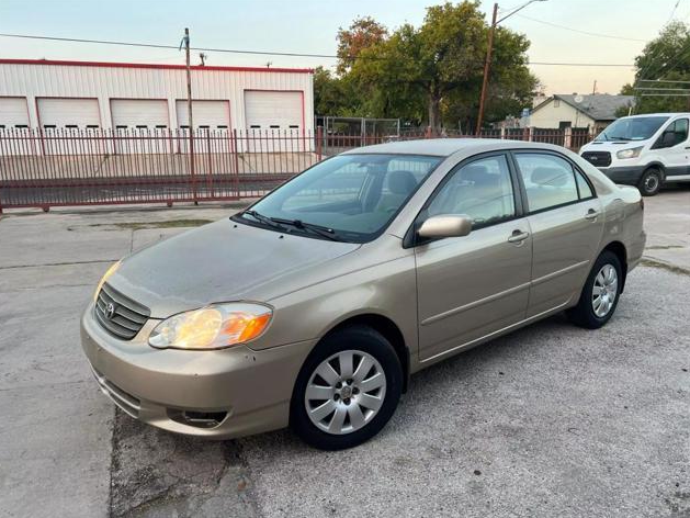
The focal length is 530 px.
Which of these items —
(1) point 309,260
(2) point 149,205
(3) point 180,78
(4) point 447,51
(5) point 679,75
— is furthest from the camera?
(5) point 679,75

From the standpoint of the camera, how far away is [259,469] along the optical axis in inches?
104

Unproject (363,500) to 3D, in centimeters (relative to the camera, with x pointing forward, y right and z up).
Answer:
(241, 8, -110)

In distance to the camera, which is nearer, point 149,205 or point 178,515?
point 178,515

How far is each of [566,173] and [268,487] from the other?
3.24 meters

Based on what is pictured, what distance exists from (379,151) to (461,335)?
144 centimetres

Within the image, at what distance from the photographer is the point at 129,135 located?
90.5ft

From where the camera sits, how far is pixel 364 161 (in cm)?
381

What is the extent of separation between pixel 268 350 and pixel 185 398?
1.38 feet

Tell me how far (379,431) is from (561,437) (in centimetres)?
101

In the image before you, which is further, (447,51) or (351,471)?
(447,51)

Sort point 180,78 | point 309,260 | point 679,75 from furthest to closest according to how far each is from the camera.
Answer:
point 679,75
point 180,78
point 309,260

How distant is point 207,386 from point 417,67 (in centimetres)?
3965

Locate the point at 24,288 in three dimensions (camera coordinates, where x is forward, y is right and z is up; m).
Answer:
(5.80, -3.53, -0.32)

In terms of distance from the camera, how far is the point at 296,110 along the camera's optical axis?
3038 centimetres

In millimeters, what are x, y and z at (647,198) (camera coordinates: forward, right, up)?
(13068, 7492, 1507)

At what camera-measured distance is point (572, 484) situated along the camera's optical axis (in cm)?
252

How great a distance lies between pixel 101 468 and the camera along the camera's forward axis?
8.73 feet

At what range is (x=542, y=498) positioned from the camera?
2.43 meters

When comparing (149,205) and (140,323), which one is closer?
(140,323)

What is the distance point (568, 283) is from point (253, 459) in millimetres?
2709

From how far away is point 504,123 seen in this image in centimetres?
6578

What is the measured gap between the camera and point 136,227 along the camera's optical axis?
31.4ft
